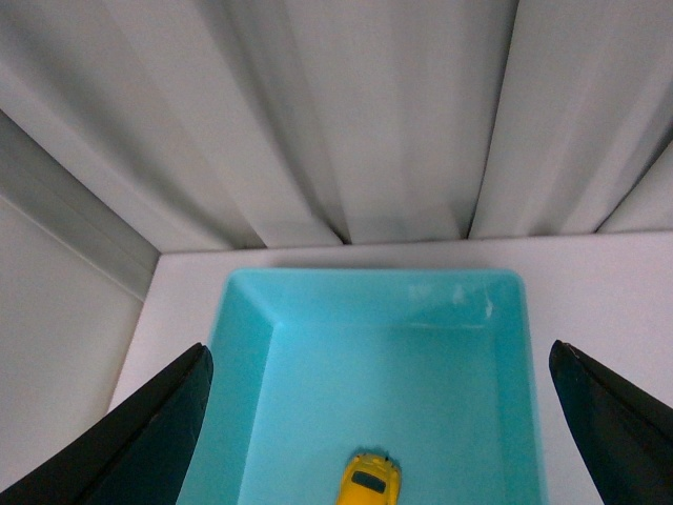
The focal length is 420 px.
**Question:** Is the target, the turquoise rectangular plastic bin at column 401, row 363, left or right of where the fingers are?
[1] right [2] left
**Answer:** 1

**Question:** State the distance between the gripper fingertips and the small yellow beetle toy car.
[1] 26.8 centimeters [2] 13.6 centimeters
**Answer:** 1

**Question:** Distance from the jaw tips to the turquoise rectangular plastic bin along the approach axis?
[1] 10.9 centimeters [2] 21.6 centimeters
**Answer:** 2

**Question:** For the gripper to line up with the turquoise rectangular plastic bin, what vertical move in the end effector's frame is needed?
[1] 21.4 centimeters up [2] 21.4 centimeters down
**Answer:** 2

